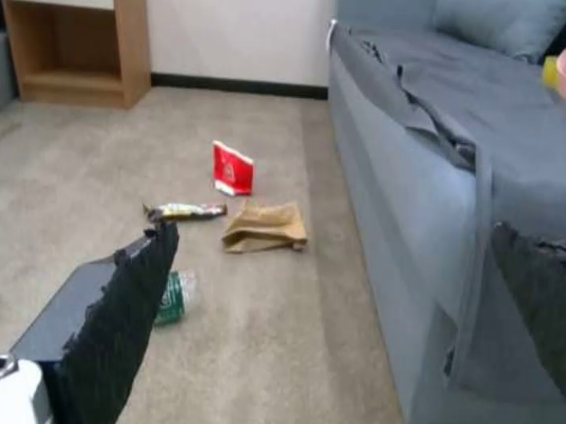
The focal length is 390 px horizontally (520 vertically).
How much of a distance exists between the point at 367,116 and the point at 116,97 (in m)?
1.128

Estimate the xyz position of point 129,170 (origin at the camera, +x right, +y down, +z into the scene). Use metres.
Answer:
(-0.437, -0.088, 1.152)

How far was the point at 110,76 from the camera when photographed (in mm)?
1641

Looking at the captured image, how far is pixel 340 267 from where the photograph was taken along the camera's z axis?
85.7 cm

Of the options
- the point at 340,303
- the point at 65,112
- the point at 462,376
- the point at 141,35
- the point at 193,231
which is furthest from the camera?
the point at 141,35

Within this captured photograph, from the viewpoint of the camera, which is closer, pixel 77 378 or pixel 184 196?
pixel 77 378

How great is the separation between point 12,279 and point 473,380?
0.802 metres

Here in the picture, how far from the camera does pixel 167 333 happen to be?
0.678 m

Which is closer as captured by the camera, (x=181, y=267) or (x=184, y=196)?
(x=181, y=267)

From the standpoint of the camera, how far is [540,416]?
1.700ft

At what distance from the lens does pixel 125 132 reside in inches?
54.28

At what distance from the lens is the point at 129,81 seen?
62.81 inches

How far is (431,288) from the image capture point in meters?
0.459

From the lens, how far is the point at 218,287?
0.782 meters

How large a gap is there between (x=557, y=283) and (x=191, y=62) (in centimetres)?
188.2

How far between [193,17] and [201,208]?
40.90 inches

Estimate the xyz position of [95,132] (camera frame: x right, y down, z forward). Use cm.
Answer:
(-63.2, -20.2, 137.0)

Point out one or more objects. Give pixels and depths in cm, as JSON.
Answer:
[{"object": "bottle", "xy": [178, 299], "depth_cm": 67.5}]
